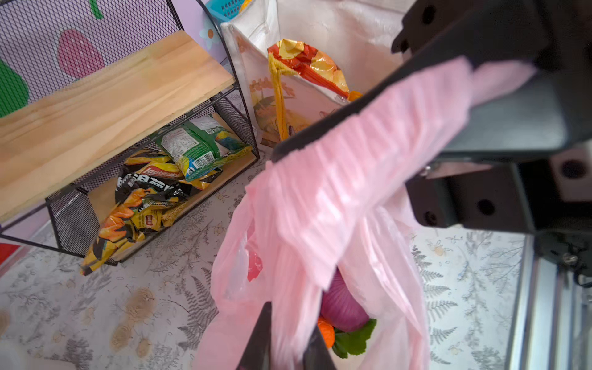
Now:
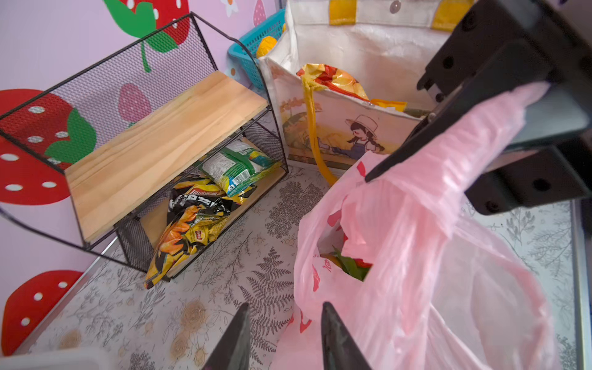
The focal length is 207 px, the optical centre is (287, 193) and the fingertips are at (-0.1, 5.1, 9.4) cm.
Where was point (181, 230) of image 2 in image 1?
[124, 216]
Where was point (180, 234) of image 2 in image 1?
[122, 220]
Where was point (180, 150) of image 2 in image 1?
[123, 124]
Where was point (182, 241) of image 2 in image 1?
[125, 227]
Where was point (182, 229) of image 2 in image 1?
[125, 215]
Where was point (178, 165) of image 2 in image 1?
[118, 142]
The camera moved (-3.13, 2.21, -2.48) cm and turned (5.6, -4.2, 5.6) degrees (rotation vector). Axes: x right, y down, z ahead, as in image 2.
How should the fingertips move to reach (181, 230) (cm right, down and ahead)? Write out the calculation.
In image 1: (124, 216)
Lens distortion: small
Without the rotation = (124, 216) rotated by (-5.6, 4.2, -5.6) degrees = (148, 250)
Disparity in x = 148 − 181 = -33 px
Pixels from centre = 148 − 287 = -139 px
Depth = (focal length × move right − pixels from centre × move ahead) / disparity = (207 × (-3.13) − (-139) × (-2.48)) / (-33) = (-647.91 − 344.72) / (-33) = -992.63 / (-33) = 30.1 cm
Right of the camera ≈ -15.3 cm
Down from the camera ≈ 4.9 cm
From the fingertips = (right, down, depth) − fingertips = (-15.3, 4.9, 30.1) − (-0.1, 5.1, 9.4) = (-15.2, -0.2, 20.7) cm
Between the fingers? no
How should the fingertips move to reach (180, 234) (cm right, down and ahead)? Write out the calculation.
In image 1: (122, 220)
Lens distortion: small
Without the rotation = (122, 220) rotated by (-5.6, 4.2, -5.6) degrees = (147, 254)
Disparity in x = 147 − 180 = -33 px
Pixels from centre = 147 − 287 = -140 px
Depth = (focal length × move right − pixels from centre × move ahead) / disparity = (207 × (-3.13) − (-140) × (-2.48)) / (-33) = (-647.91 − 347.2) / (-33) = -995.11 / (-33) = 30.2 cm
Right of the camera ≈ -15.6 cm
Down from the camera ≈ 5.4 cm
From the fingertips = (right, down, depth) − fingertips = (-15.6, 5.4, 30.2) − (-0.1, 5.1, 9.4) = (-15.5, 0.3, 20.8) cm
Between the fingers? no
